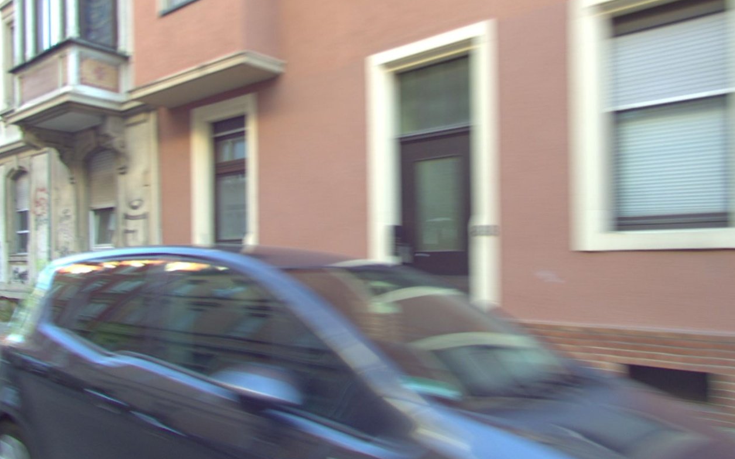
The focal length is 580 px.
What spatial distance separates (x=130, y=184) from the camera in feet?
32.1

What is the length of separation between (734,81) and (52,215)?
11417 millimetres

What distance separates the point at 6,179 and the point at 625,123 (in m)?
13.2

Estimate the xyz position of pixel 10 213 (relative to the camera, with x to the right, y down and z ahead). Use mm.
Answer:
(-8394, -364, 13119)

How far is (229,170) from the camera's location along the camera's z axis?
8.71 metres

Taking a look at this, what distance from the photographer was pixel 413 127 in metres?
7.39

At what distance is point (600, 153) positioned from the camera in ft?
17.8

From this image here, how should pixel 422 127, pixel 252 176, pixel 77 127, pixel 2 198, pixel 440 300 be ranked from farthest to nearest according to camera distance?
1. pixel 2 198
2. pixel 77 127
3. pixel 252 176
4. pixel 422 127
5. pixel 440 300

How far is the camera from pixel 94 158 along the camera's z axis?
428 inches

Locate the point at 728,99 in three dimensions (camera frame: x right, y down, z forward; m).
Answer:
(2.98, -1.04, 5.16)

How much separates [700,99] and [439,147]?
2.42 m

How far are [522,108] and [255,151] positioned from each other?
3760 millimetres

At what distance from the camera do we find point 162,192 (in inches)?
368

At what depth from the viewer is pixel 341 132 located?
7.09 m

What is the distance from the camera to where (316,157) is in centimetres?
738

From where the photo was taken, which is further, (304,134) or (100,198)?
(100,198)

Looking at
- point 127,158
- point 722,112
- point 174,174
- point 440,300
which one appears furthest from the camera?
point 127,158

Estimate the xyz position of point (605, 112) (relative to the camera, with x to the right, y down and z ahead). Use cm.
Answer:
(210, -101, 544)

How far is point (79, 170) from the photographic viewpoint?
35.7ft

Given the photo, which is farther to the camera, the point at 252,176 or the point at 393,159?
the point at 252,176

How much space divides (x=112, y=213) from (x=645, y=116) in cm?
923

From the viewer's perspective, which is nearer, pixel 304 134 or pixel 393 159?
pixel 393 159

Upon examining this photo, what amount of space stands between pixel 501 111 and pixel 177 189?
5.38 metres
